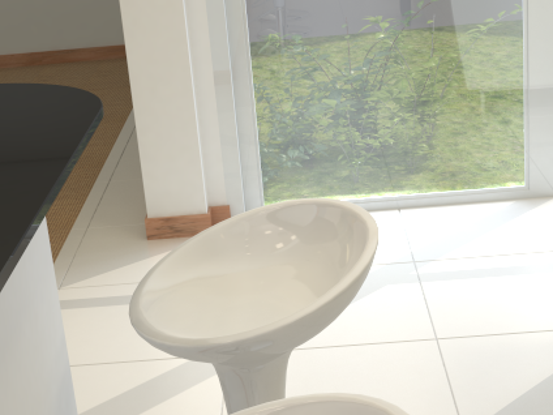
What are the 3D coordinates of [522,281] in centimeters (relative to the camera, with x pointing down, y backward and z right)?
(27, -423, 90)

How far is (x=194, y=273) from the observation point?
2139 mm

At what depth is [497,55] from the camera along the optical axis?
489 cm

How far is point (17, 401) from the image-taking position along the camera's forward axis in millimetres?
1764

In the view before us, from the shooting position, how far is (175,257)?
7.03ft

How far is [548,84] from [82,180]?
7.91 feet

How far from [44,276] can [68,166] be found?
314 mm

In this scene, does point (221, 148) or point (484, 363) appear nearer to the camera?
point (484, 363)

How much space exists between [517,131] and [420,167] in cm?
44

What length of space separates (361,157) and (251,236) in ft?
9.50

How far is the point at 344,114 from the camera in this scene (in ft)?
16.3

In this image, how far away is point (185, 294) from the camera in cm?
207

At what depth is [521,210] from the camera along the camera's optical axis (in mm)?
4941

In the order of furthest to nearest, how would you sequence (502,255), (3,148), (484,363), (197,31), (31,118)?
(197,31) → (502,255) → (484,363) → (31,118) → (3,148)

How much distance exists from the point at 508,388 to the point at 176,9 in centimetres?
211

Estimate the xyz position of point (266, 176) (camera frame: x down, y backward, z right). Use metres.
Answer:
(-0.13, -5.07, -0.04)

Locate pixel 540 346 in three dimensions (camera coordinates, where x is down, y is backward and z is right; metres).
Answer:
(0.45, -3.72, 0.85)

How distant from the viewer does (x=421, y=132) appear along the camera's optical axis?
5001 mm

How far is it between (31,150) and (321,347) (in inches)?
84.2

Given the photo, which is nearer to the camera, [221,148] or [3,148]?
[3,148]

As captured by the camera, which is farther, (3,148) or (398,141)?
(398,141)

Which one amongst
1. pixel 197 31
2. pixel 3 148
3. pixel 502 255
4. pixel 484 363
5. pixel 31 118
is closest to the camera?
pixel 3 148

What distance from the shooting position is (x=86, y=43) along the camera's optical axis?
8965 mm
